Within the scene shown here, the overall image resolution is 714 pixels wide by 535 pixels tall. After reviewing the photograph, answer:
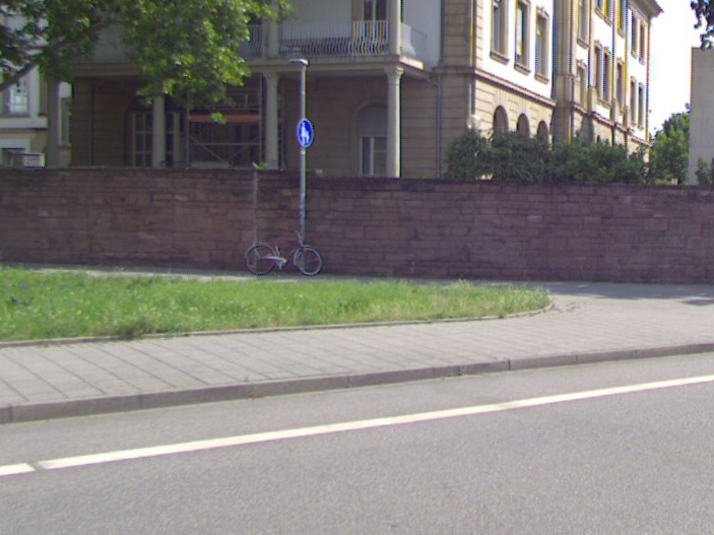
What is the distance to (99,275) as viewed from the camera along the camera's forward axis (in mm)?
21236

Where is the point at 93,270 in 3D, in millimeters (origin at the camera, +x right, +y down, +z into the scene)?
(-5623, 40, 23587)

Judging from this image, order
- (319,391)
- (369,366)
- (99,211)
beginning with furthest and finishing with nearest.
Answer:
(99,211), (369,366), (319,391)

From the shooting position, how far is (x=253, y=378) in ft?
32.0

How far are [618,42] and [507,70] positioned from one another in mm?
18998

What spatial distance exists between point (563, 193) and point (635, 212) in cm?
178

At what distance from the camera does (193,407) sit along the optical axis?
8978 millimetres

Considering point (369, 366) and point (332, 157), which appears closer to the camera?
point (369, 366)

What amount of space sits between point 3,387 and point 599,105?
4521cm

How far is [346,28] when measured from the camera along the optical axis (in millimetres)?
36582

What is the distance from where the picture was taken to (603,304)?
16628 mm

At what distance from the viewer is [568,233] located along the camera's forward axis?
22534 mm

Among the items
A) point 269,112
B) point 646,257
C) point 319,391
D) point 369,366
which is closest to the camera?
point 319,391

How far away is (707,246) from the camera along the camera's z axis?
22.6m

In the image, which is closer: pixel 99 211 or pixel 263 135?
pixel 99 211

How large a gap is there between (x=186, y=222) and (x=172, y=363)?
1419 cm

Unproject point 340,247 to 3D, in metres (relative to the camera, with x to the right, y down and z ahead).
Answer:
(-0.31, -0.45, 23.31)

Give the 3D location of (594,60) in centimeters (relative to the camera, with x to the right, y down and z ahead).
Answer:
(1186, -999, 4910)

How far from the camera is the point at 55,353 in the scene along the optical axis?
36.0 ft

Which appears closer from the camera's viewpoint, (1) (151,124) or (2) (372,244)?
(2) (372,244)

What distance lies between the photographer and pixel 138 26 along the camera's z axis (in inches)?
971

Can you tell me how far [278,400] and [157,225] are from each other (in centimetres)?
1606

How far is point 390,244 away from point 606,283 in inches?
197
